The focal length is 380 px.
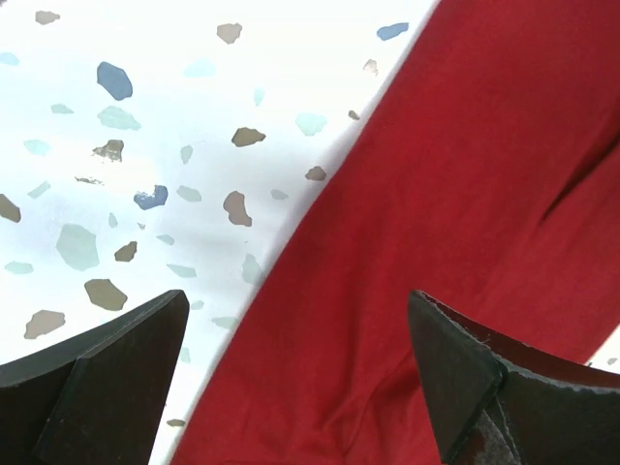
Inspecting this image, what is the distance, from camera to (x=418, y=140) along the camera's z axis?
19.1 centimetres

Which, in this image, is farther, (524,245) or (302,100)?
(524,245)

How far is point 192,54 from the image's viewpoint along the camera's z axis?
16.1 cm

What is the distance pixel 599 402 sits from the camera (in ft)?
0.163

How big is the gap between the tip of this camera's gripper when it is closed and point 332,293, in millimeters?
65

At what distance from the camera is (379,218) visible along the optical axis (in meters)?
0.200

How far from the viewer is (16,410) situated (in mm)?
63

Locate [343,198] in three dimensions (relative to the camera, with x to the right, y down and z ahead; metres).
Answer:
(0.014, -0.019, 0.192)

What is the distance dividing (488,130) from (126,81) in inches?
6.93

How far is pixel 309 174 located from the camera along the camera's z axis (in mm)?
190

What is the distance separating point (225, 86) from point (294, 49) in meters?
0.035

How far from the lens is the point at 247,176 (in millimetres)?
184

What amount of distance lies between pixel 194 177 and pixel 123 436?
115 millimetres

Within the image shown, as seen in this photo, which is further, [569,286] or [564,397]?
[569,286]

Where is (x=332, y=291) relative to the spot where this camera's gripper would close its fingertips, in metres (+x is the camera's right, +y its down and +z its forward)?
(0.017, 0.006, 0.061)

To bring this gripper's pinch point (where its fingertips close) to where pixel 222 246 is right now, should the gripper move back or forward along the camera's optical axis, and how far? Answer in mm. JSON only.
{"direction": "forward", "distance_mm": 46}

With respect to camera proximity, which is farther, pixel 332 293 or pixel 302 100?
pixel 332 293

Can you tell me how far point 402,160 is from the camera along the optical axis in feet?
0.634

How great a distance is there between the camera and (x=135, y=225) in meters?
0.181

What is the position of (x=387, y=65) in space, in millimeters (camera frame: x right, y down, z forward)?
(34, -81, 180)

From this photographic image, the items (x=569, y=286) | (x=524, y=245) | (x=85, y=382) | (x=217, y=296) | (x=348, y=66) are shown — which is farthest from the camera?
(x=569, y=286)

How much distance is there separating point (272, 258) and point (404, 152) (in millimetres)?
88

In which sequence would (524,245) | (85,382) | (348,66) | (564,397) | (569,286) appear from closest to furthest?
(564,397) < (85,382) < (348,66) < (524,245) < (569,286)

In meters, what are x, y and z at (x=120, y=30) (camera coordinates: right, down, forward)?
(-0.080, -0.084, 0.153)

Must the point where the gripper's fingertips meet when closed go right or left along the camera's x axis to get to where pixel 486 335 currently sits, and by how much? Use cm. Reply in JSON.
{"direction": "right", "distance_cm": 5.1}

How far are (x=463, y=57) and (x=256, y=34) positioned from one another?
0.326 feet

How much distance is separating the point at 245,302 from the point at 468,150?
14.5 cm
